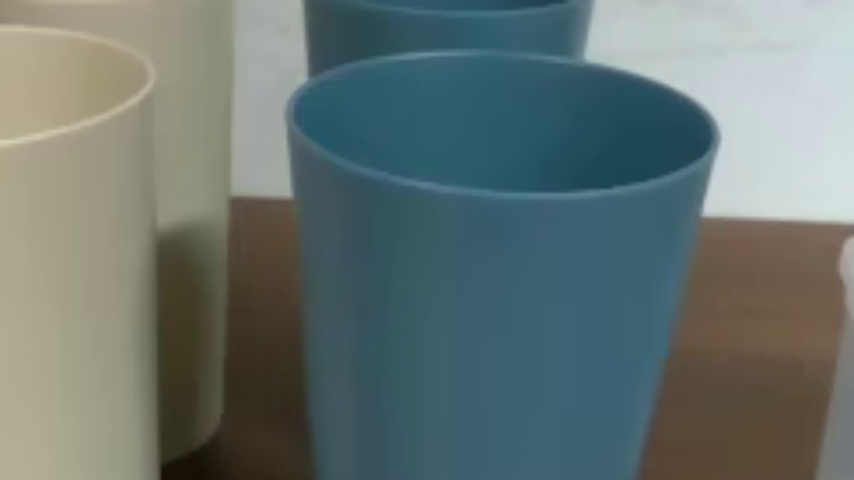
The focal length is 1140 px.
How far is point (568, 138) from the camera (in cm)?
27.5
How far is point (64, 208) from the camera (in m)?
0.230
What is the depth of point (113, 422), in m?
0.269
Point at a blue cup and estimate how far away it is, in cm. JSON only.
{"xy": [516, 338], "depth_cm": 21.7}
